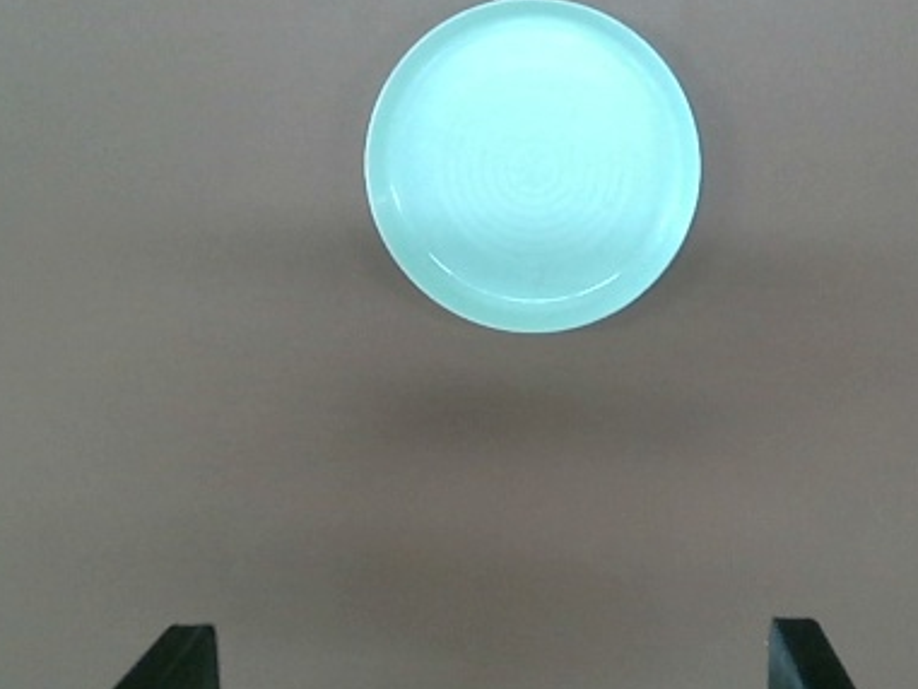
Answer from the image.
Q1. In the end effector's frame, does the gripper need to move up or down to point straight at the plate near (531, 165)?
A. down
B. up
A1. B. up

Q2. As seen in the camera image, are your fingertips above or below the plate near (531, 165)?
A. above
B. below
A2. B. below

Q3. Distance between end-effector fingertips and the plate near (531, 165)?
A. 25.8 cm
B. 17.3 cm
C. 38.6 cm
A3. C. 38.6 cm

